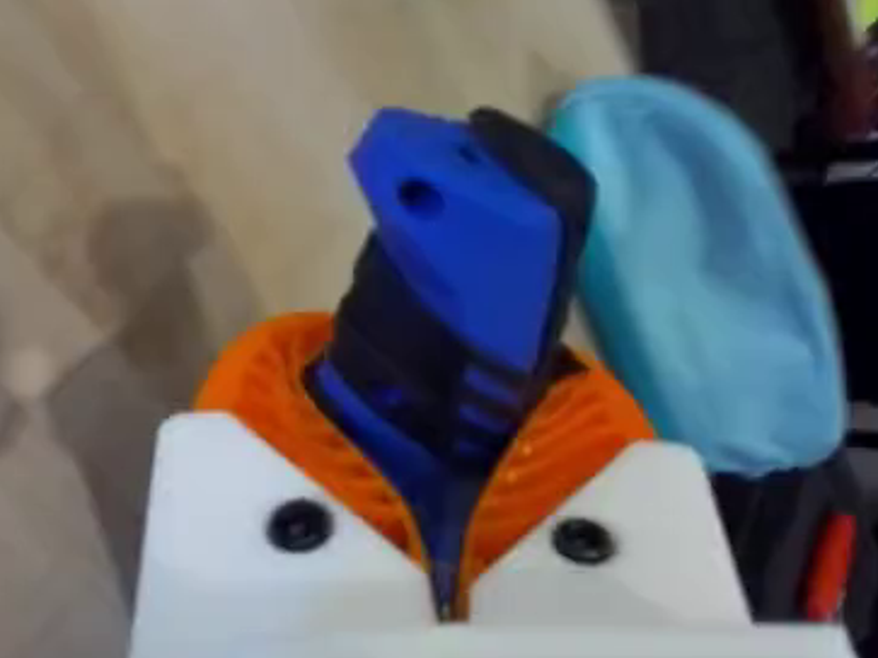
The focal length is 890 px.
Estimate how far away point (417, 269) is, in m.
0.168
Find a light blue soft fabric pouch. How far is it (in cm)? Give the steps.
Pixel: (702, 286)
Edge pixels: (589, 314), (800, 236)
Span in the image = √((800 − 589)² + (314 − 236)²) = 225 px
Actual span ≈ 9.8 cm
Depth = focal length × actual span ÷ span in the image = 890 × 9.8 ÷ 225 = 38.8 cm
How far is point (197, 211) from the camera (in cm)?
25.8
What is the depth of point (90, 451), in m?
0.232
